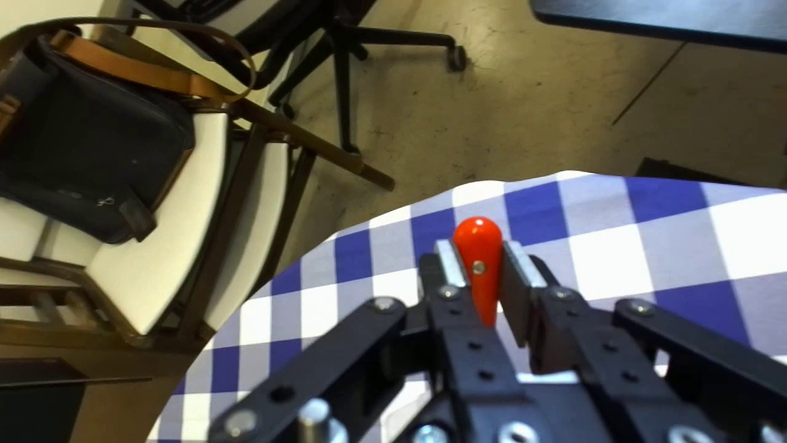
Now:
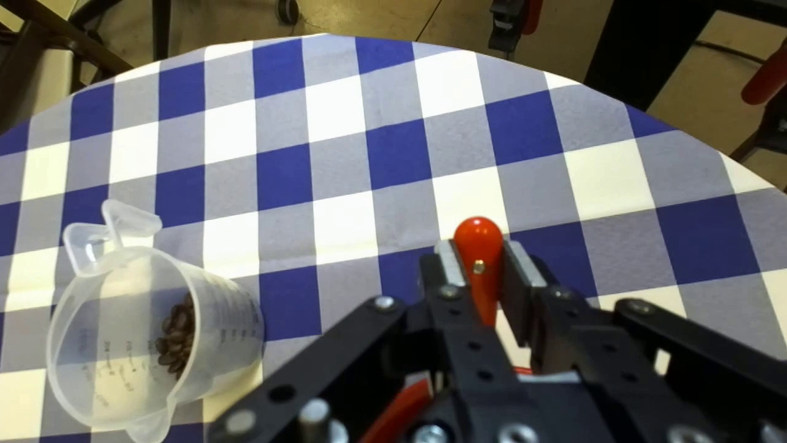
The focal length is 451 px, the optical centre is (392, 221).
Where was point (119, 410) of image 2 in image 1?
out of view
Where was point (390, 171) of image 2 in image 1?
hidden
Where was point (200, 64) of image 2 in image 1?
[449, 209]
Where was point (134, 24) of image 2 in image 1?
[317, 92]
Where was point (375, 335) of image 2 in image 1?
on the gripper
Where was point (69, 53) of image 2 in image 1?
[284, 146]
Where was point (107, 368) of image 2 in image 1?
out of view
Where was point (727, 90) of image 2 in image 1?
out of view
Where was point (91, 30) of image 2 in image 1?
[284, 103]
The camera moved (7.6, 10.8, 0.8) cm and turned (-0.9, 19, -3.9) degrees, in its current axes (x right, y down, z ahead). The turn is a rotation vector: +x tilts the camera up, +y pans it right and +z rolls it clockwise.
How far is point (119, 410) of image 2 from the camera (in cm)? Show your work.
Match in image 1: out of view, so can't triangulate
Depth ≈ 22.7 cm
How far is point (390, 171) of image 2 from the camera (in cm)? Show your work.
Match in image 1: hidden, so can't triangulate
Depth ≈ 30.0 cm
